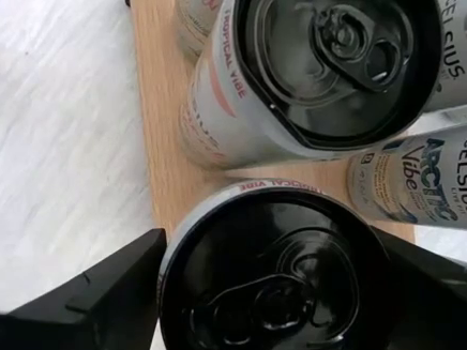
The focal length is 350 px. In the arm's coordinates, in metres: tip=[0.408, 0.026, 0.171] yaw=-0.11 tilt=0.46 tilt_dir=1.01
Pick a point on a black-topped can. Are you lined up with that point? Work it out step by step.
Black-topped can: pixel (277, 286)
Spot straight below the gripper: (261, 248)
Offset right in the image ≈ -0.003 m
Offset up in the image ≈ -0.005 m
Image right, in the arm's axes = (cos(yaw), sin(yaw)) = (cos(-0.11), sin(-0.11)) = (0.994, -0.110)
Image up, in the arm's axes = (-sin(yaw), cos(yaw)) = (0.110, 0.994)
Move = offset right * image right + offset up * image up = -0.003 * (0.994, -0.110) + (-0.005) * (0.110, 0.994) = (-0.004, -0.005) m
Target = tip + move = (0.408, 0.026) + (-0.004, -0.005) = (0.404, 0.021) m
Distance to move = sqrt((-0.004)^2 + (-0.005)^2) = 0.006 m
Lined up (within 0.02 m)? 0.006 < 0.02, so yes
